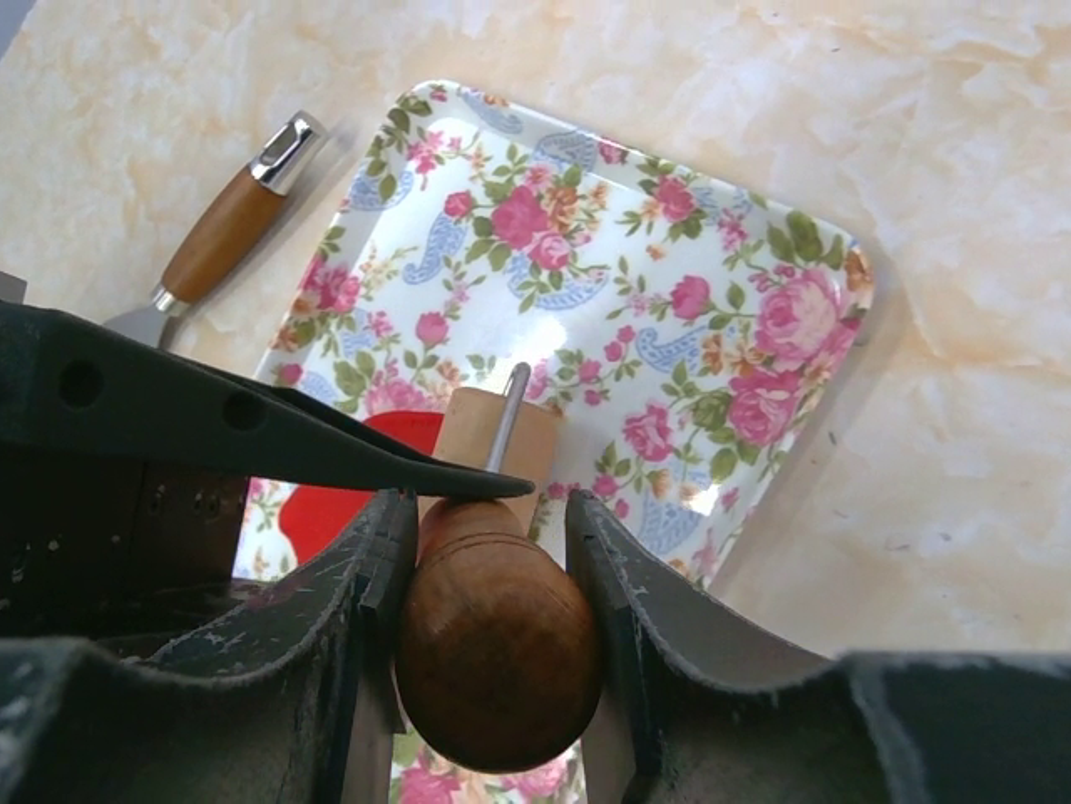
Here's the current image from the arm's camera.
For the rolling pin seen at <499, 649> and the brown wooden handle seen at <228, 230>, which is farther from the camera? the brown wooden handle
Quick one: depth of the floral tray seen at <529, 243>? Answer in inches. approximately 11.4 in
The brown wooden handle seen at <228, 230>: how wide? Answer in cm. approximately 2.6 cm
